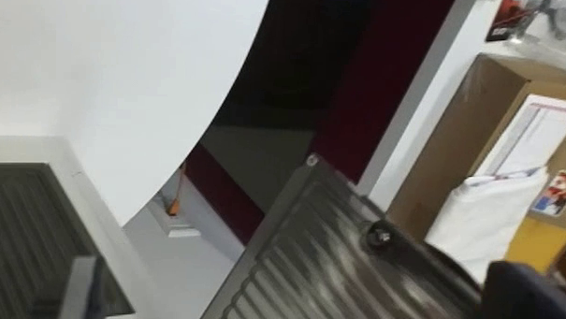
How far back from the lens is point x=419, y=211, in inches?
Close to 39.3 in.

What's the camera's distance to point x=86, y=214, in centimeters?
Maybe 57.1 cm.

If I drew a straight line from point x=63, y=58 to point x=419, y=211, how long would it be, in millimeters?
Just about 571 mm.

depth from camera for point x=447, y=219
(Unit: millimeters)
Estimated at 963 mm.

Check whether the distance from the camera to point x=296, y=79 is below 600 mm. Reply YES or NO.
NO

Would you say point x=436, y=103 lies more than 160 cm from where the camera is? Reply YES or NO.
NO

